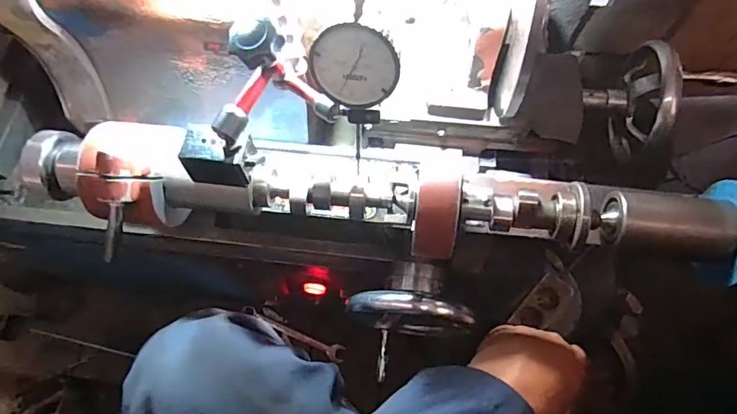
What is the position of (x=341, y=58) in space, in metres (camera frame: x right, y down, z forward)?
(-0.016, -0.090, 0.297)

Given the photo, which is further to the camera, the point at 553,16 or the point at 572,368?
the point at 553,16

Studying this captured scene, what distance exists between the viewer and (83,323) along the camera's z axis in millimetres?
1008

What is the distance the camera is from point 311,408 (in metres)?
0.397

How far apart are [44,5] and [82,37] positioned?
48mm

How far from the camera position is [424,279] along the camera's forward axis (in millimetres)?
500

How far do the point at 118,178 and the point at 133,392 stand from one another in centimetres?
16.5

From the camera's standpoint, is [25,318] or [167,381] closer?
[167,381]

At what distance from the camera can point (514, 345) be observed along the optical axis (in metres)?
0.396

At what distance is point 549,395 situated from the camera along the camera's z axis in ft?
1.213

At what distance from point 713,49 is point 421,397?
117.9cm

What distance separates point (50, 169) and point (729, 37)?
1.315 m

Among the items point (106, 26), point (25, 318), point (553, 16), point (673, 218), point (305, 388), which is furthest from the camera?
point (25, 318)

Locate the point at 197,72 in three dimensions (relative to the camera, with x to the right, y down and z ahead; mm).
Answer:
(-185, -146, 528)

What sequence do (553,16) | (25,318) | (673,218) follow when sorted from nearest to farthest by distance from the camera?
(673,218) < (553,16) < (25,318)

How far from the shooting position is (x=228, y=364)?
382 mm

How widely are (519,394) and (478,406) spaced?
3.2cm

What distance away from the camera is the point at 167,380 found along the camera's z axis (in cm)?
37.0

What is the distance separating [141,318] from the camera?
3.416 feet

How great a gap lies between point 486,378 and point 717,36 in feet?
3.708

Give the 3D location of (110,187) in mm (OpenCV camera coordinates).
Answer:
(-185, -14, 350)

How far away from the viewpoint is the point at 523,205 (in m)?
0.367
